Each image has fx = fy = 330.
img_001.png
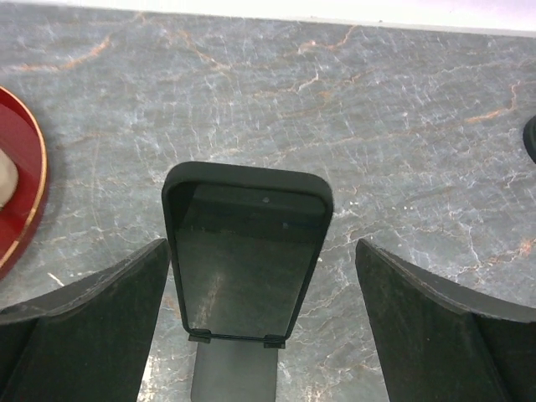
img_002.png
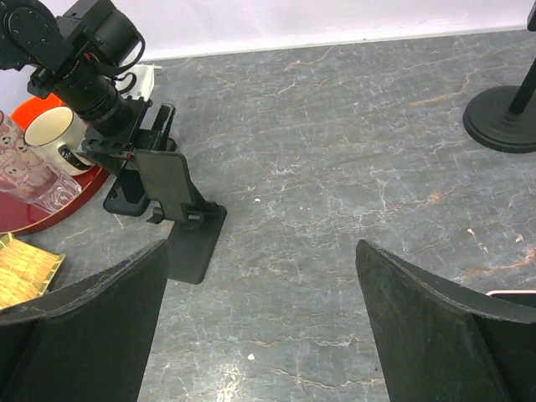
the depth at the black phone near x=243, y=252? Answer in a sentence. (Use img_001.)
The black phone near x=243, y=252 appears at a camera distance of 16.4 cm.

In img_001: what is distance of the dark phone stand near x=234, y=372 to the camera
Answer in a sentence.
In camera coordinates, the dark phone stand near x=234, y=372 has a depth of 27.5 cm.

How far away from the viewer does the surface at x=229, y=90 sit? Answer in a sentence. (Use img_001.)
In camera coordinates, the surface at x=229, y=90 has a depth of 40.8 cm.

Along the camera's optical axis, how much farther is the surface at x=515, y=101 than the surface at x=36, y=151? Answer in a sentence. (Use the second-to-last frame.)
How much farther the surface at x=515, y=101 is than the surface at x=36, y=151 from the camera: 9.5 cm.

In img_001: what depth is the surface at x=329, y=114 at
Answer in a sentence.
The z-distance from the camera to the surface at x=329, y=114 is 40.4 cm.

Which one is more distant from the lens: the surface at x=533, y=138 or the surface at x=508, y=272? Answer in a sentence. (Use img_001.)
Of the surface at x=533, y=138 and the surface at x=508, y=272, the one with the larger depth is the surface at x=533, y=138.

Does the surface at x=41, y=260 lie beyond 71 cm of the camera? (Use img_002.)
no

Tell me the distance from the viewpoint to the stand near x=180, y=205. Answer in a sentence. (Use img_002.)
Along the camera's viewing axis, the stand near x=180, y=205 is 39.0 cm out.

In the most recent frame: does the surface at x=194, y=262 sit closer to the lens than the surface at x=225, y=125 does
yes

